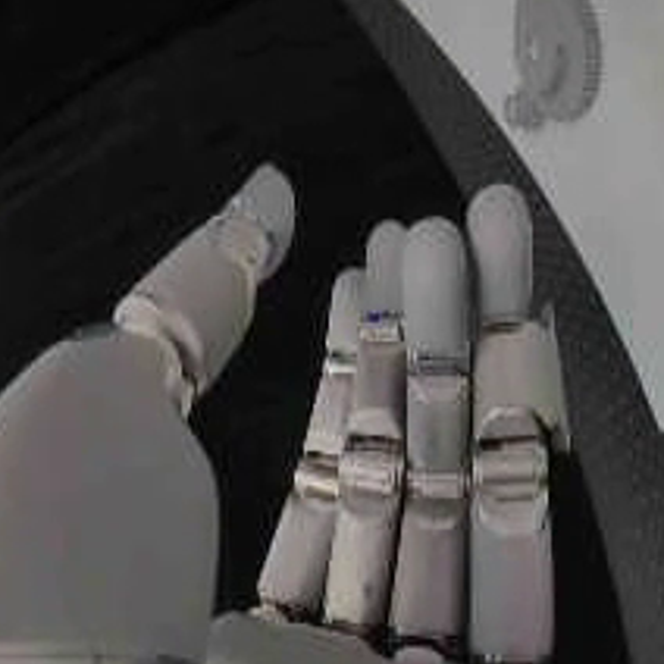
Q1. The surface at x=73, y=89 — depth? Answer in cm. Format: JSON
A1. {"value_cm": 187.8}

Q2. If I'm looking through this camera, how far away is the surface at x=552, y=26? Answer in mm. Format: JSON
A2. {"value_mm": 177}

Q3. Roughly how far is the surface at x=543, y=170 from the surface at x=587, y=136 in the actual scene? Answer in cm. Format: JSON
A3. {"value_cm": 5.5}

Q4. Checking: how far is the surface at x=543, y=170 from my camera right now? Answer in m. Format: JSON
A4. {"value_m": 0.253}

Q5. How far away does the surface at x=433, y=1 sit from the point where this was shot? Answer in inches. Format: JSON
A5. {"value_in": 13.1}

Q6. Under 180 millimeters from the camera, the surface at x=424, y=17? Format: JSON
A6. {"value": false}

